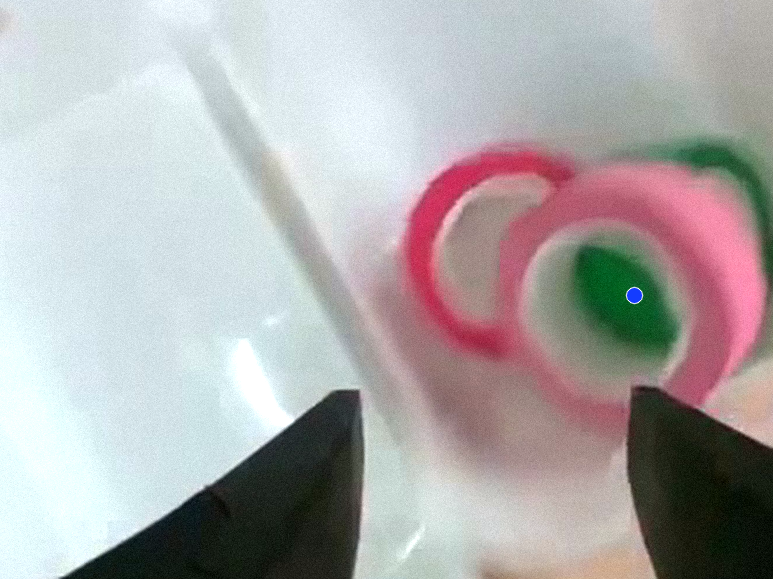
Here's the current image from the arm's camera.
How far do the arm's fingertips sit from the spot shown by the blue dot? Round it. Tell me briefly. approx 4 inches
